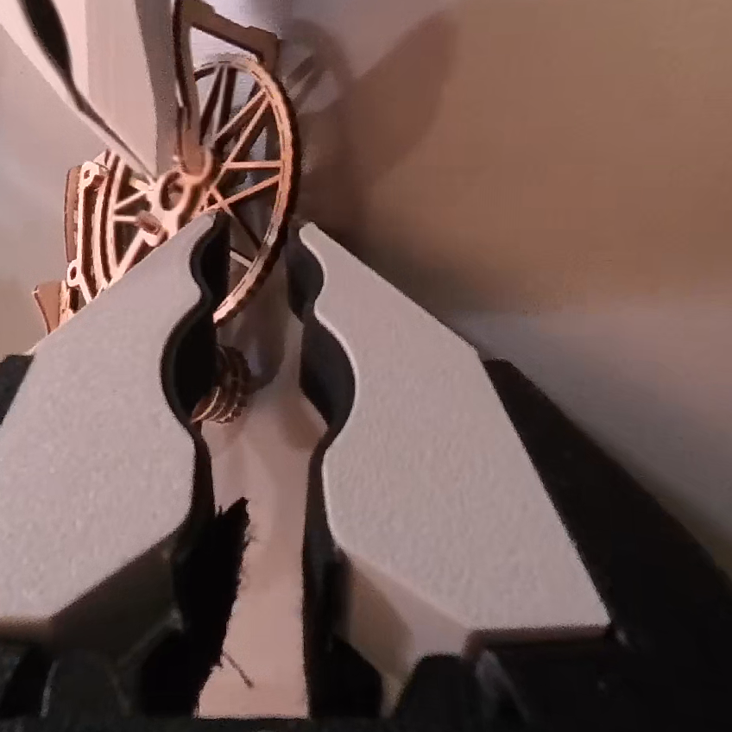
### does the camera sit more than 24 cm from point [96, 61]
Answer yes or no.
no

### I wonder if point [506, 223] is further away from the camera than point [464, 393]. Answer yes or no.
yes

### Is point [236, 539] farther from the camera than point [323, 576], or is it the other way around?
point [236, 539]

### between point [596, 12] and point [376, 447] which is further from camera
point [596, 12]

### If you stretched a string from point [376, 447] straight to point [96, 61], how long would it be?
9.3 cm

### Estimate how far point [506, 223] lies from point [323, 576] in the physical scene.
7.6 cm

